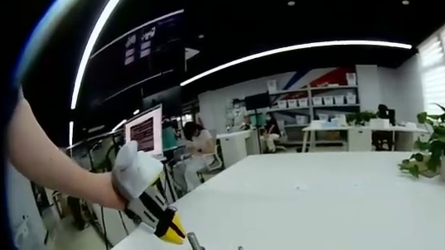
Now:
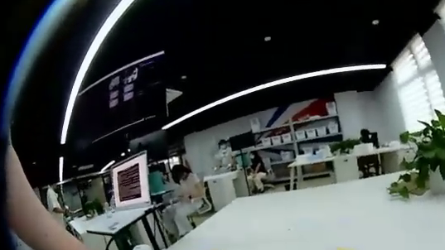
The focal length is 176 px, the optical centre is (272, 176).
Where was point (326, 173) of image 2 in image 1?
[339, 142]
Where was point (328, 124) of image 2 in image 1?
[346, 94]
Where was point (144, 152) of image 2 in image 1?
[159, 106]
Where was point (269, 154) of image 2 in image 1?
[284, 116]
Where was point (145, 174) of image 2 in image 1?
[159, 127]
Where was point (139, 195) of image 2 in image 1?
[152, 148]
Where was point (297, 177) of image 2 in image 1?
[310, 142]
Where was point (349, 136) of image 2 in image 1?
[366, 108]
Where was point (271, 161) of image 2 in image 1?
[285, 124]
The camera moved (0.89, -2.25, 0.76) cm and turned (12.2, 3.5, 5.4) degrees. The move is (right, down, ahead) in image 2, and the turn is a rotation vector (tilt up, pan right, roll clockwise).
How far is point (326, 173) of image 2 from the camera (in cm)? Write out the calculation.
Match in image 1: (339, 142)
Lens distortion: small
With the camera's turn undone = (339, 142) rotated by (-12.2, -3.5, -5.4) degrees = (324, 175)
Shift in x = 324 − 326 = -2 px, too small to triangulate
Estimated depth ≈ 486.1 cm
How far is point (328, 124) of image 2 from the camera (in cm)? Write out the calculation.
Match in image 1: (346, 94)
Lens distortion: too large to triangulate
Estimated depth ≈ 527.3 cm
